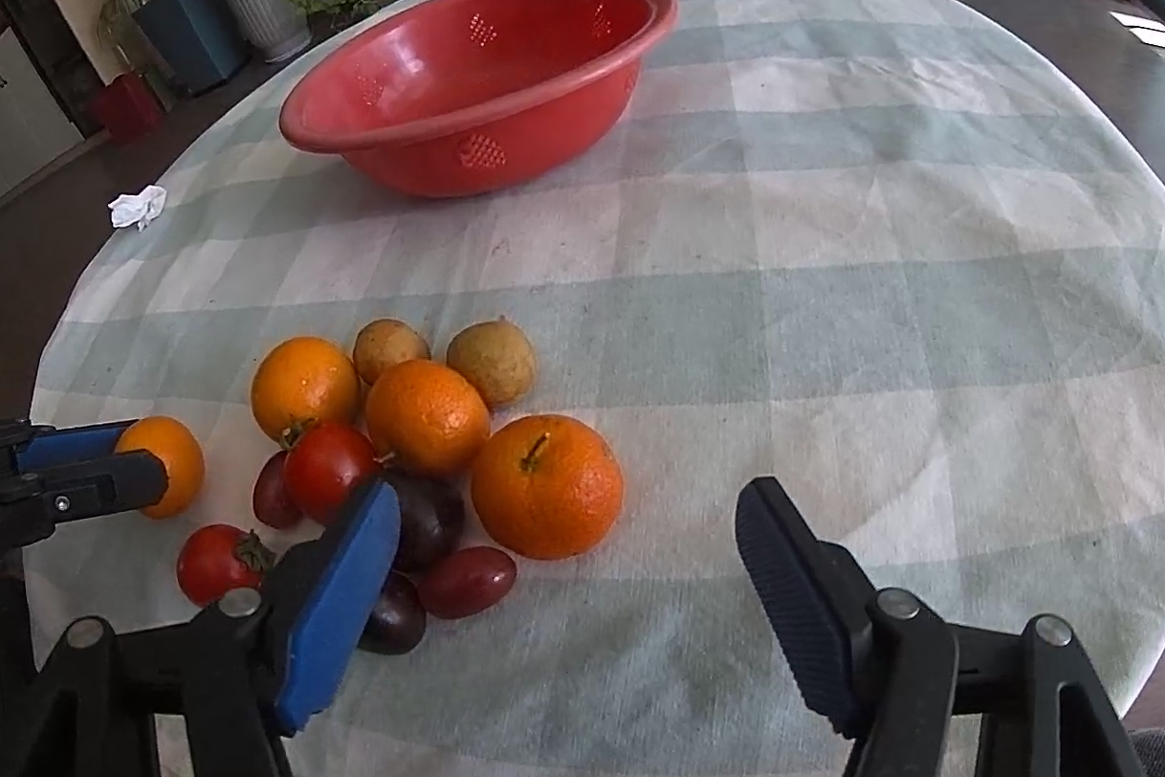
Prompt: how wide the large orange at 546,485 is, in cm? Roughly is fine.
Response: 4 centimetres

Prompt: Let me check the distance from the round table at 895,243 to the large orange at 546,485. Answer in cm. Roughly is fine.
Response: 15 centimetres

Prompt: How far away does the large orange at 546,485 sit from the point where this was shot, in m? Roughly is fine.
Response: 0.14 metres

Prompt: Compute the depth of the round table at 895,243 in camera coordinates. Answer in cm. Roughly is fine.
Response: 19 centimetres

